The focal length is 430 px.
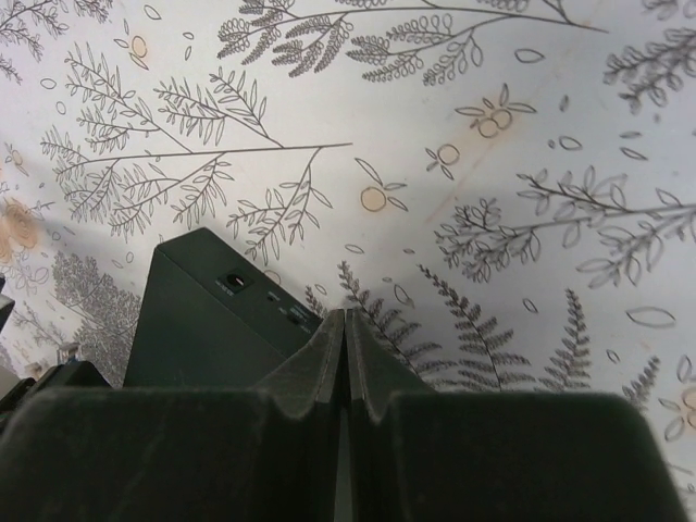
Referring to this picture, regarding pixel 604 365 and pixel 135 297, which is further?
pixel 135 297

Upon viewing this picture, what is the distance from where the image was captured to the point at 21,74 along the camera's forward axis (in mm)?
196

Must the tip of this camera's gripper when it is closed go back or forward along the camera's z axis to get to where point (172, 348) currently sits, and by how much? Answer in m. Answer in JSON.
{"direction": "forward", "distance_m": 0.025}

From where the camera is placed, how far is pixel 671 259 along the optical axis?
10.5 cm

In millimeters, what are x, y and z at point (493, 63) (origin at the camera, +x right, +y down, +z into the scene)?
(37, -51, 108)

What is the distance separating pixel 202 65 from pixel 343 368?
0.381 feet

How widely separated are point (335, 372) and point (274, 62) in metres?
0.100

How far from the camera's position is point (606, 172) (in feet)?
0.343

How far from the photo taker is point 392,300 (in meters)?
0.146

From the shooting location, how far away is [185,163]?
16.8 centimetres

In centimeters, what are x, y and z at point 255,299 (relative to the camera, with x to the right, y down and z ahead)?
(-3.4, 1.2, 15.7)

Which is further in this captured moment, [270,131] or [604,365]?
[270,131]

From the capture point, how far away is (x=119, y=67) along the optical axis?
6.54 inches

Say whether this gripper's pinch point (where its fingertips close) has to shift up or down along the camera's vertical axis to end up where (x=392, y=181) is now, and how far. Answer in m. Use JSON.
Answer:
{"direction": "up", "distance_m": 0.045}

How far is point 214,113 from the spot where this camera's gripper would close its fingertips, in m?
0.087

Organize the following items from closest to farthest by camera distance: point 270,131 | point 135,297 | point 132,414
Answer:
point 132,414 → point 270,131 → point 135,297

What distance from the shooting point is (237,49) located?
0.139 m

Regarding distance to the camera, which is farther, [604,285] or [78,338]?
[78,338]

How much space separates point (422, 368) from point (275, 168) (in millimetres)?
87

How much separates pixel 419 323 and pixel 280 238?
59 millimetres

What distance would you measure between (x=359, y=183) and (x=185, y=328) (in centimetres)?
8.8

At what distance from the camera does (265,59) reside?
0.446 ft

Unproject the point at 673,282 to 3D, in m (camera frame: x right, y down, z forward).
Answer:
(0.082, 0.004, 0.107)

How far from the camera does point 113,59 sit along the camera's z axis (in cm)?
16.6

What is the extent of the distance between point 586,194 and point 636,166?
0.040ft

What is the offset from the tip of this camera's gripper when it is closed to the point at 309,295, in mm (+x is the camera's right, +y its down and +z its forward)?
(-13, -8, 13)

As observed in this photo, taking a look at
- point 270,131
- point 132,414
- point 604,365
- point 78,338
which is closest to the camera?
point 132,414
